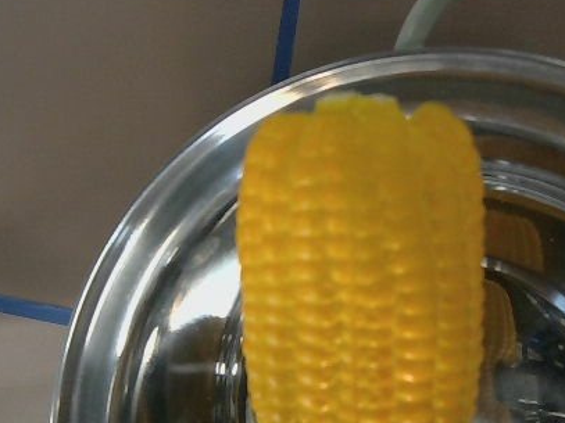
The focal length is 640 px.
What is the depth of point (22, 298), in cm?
40.3
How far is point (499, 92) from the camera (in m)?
0.189
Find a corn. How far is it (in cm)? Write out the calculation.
Position in the image: (363, 214)
Edges: (245, 337), (481, 337)
Span in pixels = 481 - 245 = 236 px
Real span ≈ 4.7 cm
Depth = focal length * real span / span in pixels = 640 * 4.7 / 236 = 12.7 cm
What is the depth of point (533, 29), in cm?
30.5
